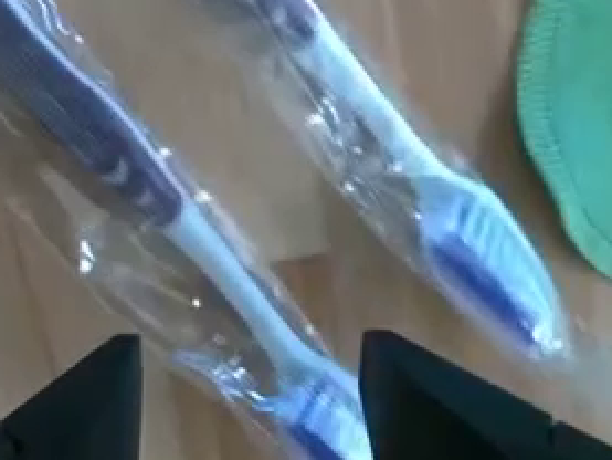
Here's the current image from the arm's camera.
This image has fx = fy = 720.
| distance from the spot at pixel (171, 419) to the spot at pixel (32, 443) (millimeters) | 52 |
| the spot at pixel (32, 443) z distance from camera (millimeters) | 65 |
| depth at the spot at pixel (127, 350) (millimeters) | 94 |
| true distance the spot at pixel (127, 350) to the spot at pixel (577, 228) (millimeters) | 77 |
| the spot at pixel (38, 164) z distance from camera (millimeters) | 103 |
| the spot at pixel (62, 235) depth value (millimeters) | 106 |
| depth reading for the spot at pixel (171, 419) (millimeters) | 116 |
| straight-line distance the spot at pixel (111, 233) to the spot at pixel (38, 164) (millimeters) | 15 |
